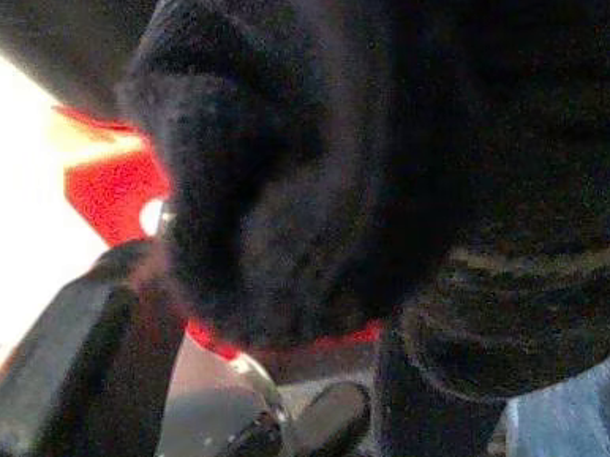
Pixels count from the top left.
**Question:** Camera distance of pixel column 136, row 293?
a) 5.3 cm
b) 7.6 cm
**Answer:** b

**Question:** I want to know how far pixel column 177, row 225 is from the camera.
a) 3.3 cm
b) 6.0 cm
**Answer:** b

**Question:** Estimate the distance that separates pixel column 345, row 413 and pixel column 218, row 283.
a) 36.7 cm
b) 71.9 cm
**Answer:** b

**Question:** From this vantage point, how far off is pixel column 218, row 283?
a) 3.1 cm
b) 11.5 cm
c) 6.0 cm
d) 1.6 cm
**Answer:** c

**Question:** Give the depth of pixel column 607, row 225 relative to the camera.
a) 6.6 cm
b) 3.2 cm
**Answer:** a

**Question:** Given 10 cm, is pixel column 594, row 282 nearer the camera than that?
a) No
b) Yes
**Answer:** b

